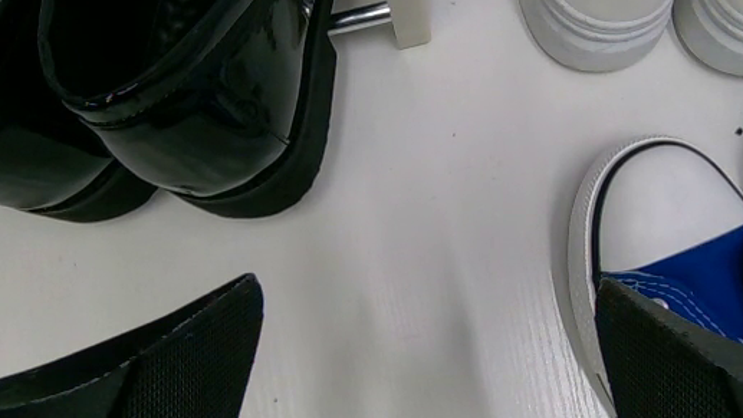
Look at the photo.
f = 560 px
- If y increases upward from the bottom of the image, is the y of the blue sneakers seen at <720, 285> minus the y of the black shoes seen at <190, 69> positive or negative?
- negative
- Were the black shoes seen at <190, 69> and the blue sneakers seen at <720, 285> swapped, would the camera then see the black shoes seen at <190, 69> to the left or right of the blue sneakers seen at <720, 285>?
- right
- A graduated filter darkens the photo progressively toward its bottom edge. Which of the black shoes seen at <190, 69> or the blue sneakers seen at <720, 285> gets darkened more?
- the blue sneakers
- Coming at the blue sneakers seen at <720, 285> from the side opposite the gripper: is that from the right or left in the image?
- right
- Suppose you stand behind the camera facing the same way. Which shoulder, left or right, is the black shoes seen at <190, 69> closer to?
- left
